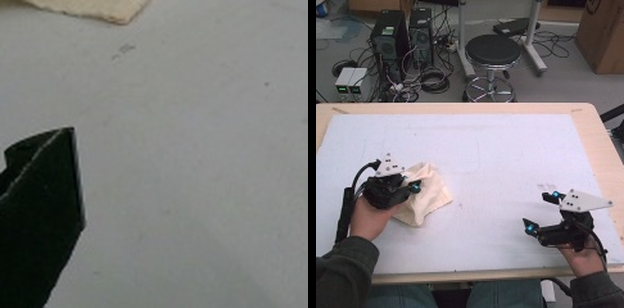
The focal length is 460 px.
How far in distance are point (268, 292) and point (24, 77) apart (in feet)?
0.550

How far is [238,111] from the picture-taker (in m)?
0.219

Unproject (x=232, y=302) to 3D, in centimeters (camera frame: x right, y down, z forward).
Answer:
(2.7, 5.0, 15.6)

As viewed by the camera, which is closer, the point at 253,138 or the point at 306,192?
the point at 306,192

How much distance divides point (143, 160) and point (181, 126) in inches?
1.03

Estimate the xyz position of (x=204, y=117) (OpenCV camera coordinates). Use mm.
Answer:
(25, -17, 217)

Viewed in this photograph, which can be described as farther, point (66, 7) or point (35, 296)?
point (66, 7)

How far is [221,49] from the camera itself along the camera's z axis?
0.253 meters

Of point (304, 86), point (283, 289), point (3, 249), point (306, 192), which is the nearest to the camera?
point (3, 249)

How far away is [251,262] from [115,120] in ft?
0.312

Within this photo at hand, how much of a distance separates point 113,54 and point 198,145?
3.32 inches

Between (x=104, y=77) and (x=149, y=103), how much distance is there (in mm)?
33

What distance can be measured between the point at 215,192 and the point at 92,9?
15.9 centimetres

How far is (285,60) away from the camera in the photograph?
0.242 m

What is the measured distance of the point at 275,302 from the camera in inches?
6.08

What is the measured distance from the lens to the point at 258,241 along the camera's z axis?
0.171 meters

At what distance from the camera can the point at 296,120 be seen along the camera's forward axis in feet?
0.695

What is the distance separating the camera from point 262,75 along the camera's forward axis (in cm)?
23.5

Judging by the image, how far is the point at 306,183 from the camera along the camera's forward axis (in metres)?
0.186

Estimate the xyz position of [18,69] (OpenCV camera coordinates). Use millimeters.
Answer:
(-71, -46, 257)

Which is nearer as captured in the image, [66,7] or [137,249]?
[137,249]

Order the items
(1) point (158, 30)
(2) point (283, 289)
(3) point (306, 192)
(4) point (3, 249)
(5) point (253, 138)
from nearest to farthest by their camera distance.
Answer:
(4) point (3, 249) < (2) point (283, 289) < (3) point (306, 192) < (5) point (253, 138) < (1) point (158, 30)

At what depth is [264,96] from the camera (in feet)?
0.736
